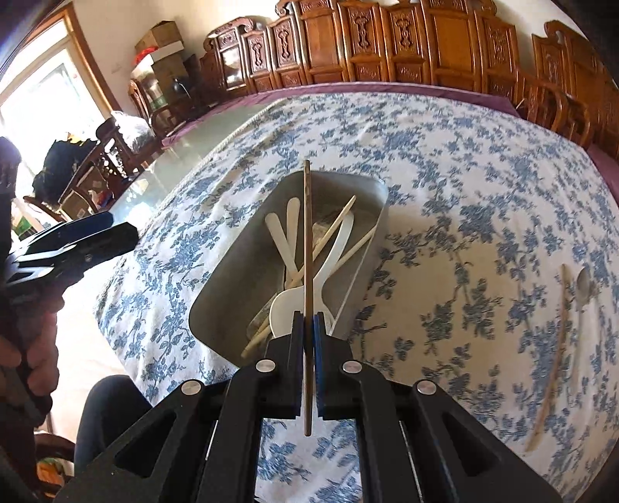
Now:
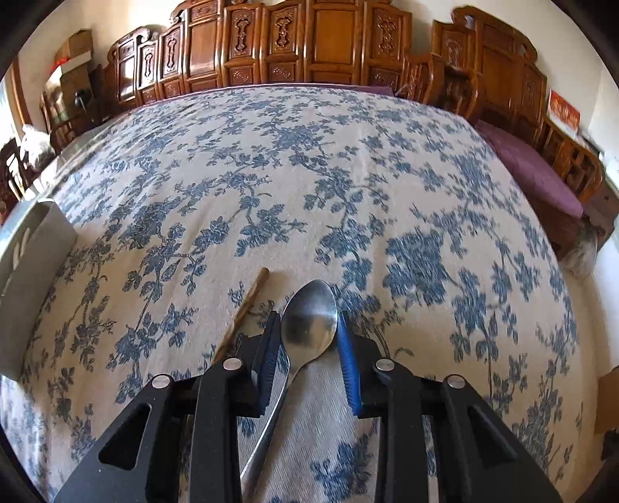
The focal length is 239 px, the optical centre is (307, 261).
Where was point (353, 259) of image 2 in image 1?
[583, 262]
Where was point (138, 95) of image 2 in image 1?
[250, 83]
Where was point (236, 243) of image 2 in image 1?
[545, 248]
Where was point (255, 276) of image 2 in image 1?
[559, 268]
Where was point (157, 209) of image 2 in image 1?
[478, 211]
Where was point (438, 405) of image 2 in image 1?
on the gripper
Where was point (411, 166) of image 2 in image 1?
[582, 204]
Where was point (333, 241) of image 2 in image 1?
[575, 251]
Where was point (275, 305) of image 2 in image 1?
[570, 283]
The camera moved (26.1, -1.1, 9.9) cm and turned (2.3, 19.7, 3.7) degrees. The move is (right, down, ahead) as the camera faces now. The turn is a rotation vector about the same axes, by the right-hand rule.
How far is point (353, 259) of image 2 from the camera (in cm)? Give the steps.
Match in image 1: (583, 262)
Lens distortion: too large to triangulate
Depth ≈ 15.7 cm
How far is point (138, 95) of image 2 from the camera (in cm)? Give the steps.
Match in image 1: (250, 83)
Lens distortion: too large to triangulate
Depth ≈ 101.1 cm
